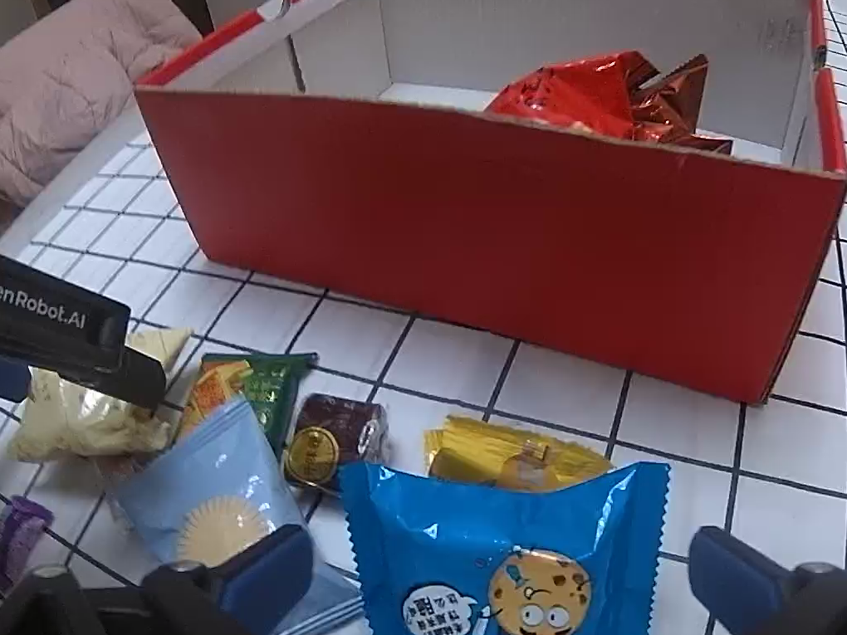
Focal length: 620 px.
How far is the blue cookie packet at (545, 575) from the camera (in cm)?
16.2
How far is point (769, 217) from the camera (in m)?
0.156
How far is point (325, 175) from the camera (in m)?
0.209
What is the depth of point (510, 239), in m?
0.203
